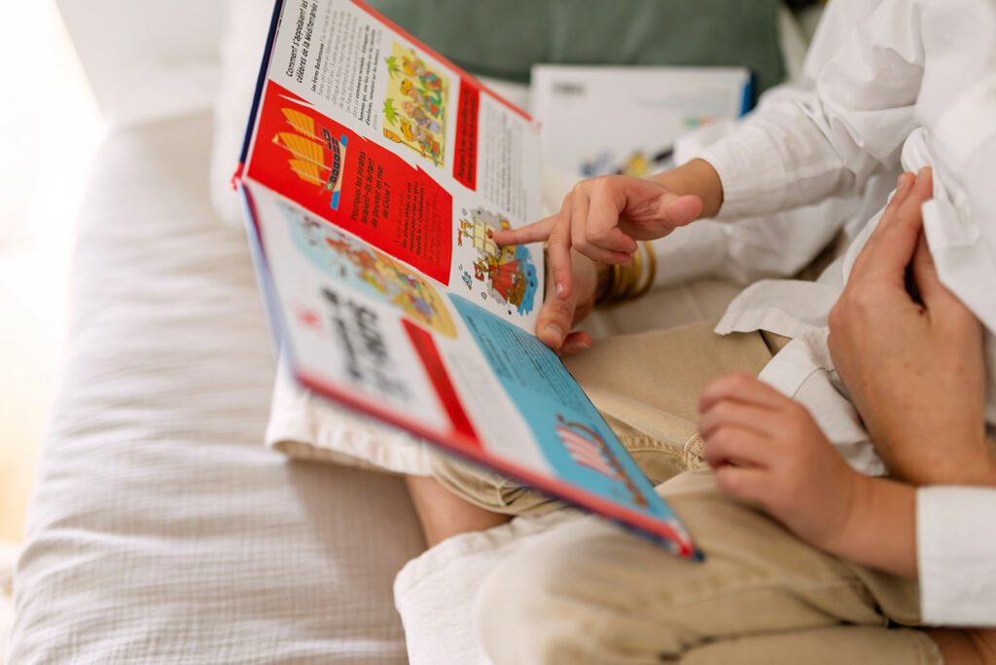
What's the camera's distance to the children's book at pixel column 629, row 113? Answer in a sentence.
Looking through the camera, the children's book at pixel column 629, row 113 is about 43.8 inches away.
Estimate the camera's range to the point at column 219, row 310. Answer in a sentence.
The range from the camera to the point at column 219, row 310 is 37.6 inches.
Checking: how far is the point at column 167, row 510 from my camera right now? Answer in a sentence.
The distance from the camera to the point at column 167, row 510 is 31.7 inches.
